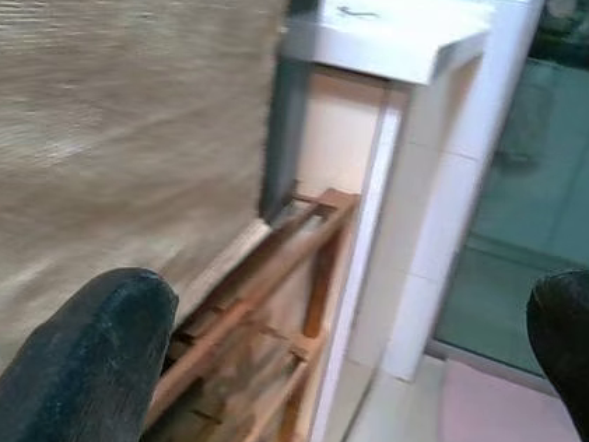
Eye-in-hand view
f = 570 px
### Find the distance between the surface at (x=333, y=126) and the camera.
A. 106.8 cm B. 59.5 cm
B

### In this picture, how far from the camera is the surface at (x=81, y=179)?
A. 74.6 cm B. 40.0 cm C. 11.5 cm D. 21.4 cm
D

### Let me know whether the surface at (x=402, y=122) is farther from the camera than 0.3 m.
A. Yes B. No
A

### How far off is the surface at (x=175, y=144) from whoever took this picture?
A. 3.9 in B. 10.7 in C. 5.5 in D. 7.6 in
B

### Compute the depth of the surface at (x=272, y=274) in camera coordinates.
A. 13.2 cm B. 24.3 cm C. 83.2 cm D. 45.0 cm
D

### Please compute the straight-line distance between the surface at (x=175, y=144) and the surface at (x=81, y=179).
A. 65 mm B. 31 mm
A

